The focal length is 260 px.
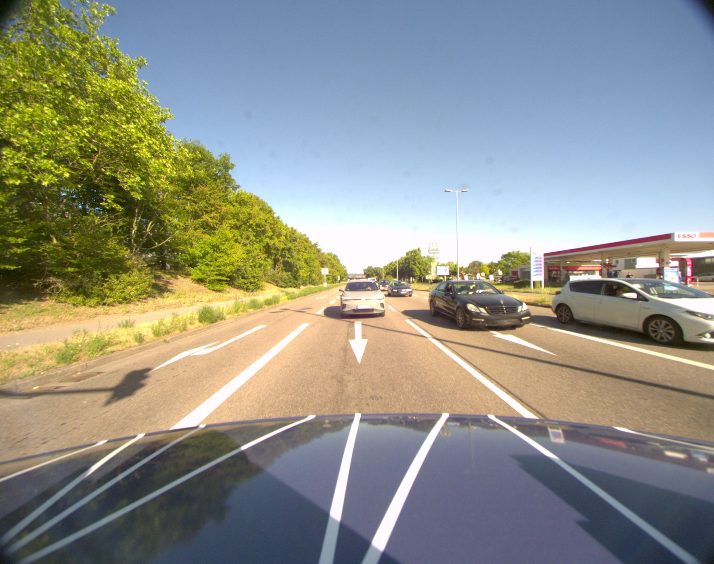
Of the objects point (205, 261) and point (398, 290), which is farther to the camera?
point (398, 290)

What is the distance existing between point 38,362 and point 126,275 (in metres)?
9.79

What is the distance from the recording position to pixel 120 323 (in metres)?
9.73

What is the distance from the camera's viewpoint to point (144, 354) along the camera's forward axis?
6.45 metres

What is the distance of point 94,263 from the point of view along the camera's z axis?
10.8 m

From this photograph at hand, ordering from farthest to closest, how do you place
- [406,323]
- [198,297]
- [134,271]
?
1. [198,297]
2. [134,271]
3. [406,323]

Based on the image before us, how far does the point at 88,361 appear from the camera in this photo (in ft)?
17.5

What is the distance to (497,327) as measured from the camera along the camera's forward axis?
8.39m

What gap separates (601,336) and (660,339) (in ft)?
4.88

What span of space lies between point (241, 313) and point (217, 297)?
664 cm

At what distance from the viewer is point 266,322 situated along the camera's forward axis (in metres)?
11.2

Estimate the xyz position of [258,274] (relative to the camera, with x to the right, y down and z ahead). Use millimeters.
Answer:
(-9722, -762, 25519)

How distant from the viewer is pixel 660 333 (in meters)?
5.54

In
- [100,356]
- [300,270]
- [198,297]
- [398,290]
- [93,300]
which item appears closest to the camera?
[100,356]

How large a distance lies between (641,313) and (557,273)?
211 ft

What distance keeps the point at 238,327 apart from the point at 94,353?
16.1 ft

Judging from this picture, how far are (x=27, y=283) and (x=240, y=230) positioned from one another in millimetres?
19567

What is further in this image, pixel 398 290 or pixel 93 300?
pixel 398 290

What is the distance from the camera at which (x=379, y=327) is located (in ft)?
30.0

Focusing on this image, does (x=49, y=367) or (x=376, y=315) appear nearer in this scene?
(x=49, y=367)

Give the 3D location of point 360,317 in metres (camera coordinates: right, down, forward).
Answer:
(0.16, 1.61, 11.68)

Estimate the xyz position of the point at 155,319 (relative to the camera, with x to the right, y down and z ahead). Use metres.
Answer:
(-8.42, 1.57, 10.83)

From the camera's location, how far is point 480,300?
8280 mm
